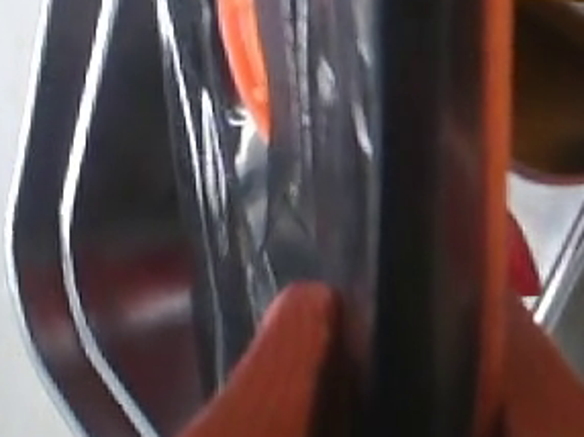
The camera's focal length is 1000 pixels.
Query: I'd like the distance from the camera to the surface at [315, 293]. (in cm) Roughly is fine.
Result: 11
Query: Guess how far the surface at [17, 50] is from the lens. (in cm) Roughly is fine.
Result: 37
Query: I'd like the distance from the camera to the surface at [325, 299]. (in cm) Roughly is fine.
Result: 11
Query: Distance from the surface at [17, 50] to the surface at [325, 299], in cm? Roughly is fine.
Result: 29
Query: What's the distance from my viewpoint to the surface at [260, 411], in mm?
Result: 91
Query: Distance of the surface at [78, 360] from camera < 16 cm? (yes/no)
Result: No
